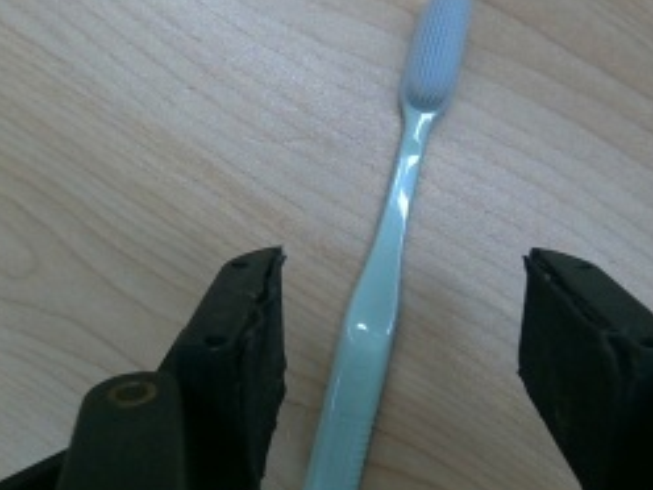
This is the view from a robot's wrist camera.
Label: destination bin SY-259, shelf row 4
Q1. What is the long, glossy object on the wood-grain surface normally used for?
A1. It is used for cleaning teeth.

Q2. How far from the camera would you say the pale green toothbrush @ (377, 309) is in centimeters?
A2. 13.7 centimetres

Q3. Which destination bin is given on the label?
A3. SY-259

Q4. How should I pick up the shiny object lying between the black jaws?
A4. By the handle, avoiding the bristles.

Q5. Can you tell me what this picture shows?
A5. A pale blue-green toothbrush lies on a light wood-grain surface between two black gripper jaws.

